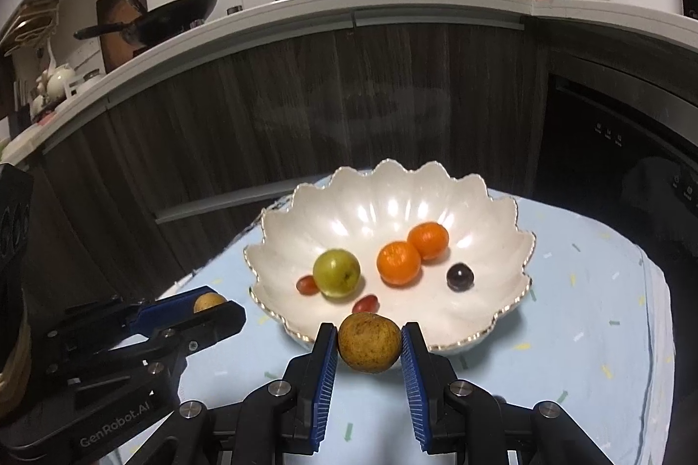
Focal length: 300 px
[request] Is the green fruit located at x=335, y=269 narrow enough for fingers limited to a 2.8 centimetres opening?
[reply] no
[request] Answer farther or closer: relative to the camera, which way must the green fruit located at x=335, y=269 move to reach the larger brown fruit located at x=368, y=337?
[reply] closer
[request] The blueberry is the target. Which way does the green fruit located at x=335, y=269 have to move in the image to reach it, right or left?
[reply] right
[request] From the scalloped white bowl located at x=359, y=212, which vertical direction in the image leads to the larger brown fruit located at x=368, y=337? Say up or down.
[reply] down
[request] Please state how far the blueberry located at x=460, y=276 has to travel left/right, up/down and forward/back, in directions relative to the camera, to get to the scalloped white bowl located at x=359, y=212. Give it in centimeters. No need to be exact. Use signs: + is right and down and forward.
[reply] [-10, -8, 11]
